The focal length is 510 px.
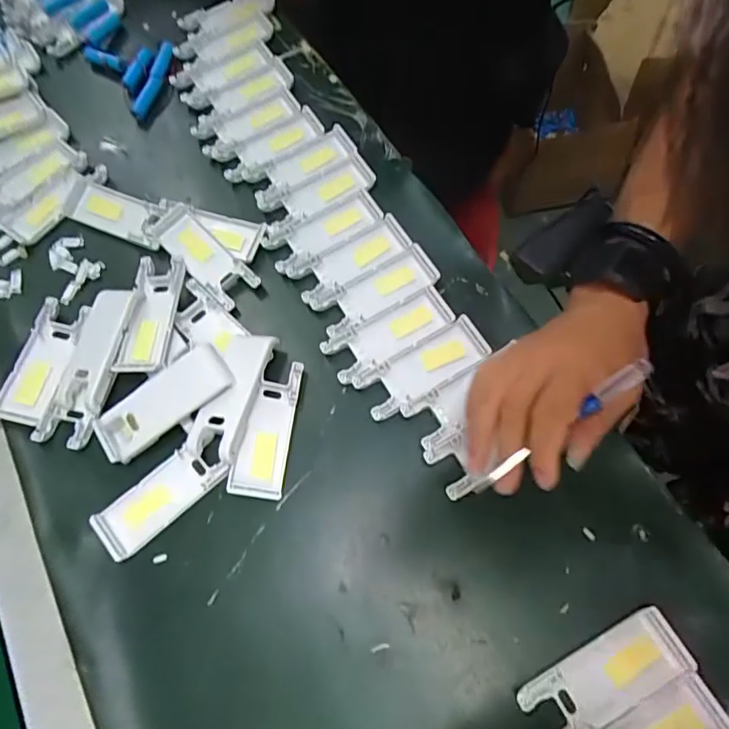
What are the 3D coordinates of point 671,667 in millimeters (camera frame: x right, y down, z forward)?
(189, 186, 311)

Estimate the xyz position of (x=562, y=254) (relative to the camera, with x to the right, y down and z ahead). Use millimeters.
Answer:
(139, -77, 353)

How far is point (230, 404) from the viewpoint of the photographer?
37.4cm

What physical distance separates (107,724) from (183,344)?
0.259 meters

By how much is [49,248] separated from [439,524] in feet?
1.376

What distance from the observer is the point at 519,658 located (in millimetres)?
325

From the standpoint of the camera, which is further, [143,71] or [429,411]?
[143,71]

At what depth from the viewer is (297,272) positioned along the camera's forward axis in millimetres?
432

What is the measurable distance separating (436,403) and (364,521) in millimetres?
103

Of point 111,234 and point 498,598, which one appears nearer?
point 498,598

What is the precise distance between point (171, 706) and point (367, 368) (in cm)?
26.0

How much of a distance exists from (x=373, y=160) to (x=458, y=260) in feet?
0.428

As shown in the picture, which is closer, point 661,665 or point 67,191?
point 661,665

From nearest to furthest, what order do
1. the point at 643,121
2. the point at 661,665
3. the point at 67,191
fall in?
the point at 661,665 < the point at 67,191 < the point at 643,121

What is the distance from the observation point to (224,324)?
425 millimetres

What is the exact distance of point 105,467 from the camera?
0.381 m

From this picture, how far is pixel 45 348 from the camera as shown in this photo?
0.415 m

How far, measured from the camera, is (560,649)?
32.6cm

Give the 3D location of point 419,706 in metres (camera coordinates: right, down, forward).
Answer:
(0.035, 0.219, 0.324)

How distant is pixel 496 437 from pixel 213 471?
8.10 inches

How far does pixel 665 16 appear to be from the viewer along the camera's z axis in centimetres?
131.1

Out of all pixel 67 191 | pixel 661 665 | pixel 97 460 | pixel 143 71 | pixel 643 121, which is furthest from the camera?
pixel 643 121

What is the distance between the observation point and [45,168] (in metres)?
0.490
